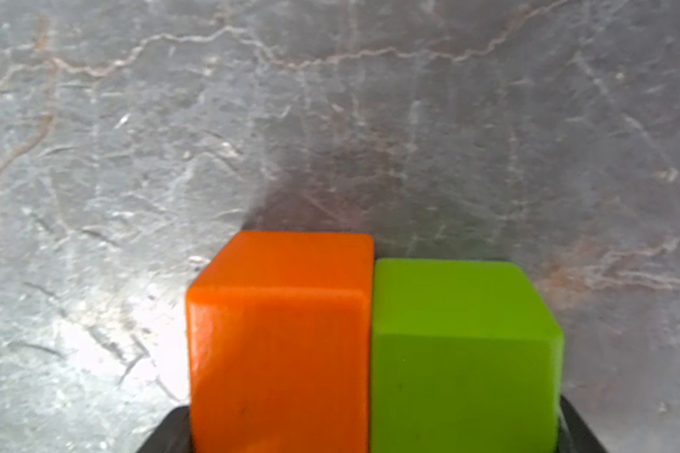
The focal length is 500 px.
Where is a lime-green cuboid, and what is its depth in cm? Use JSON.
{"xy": [467, 338], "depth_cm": 7.8}
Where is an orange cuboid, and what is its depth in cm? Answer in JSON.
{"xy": [280, 298], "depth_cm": 8.0}
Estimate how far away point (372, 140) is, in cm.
10.5
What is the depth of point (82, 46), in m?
0.105
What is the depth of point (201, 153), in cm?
10.8
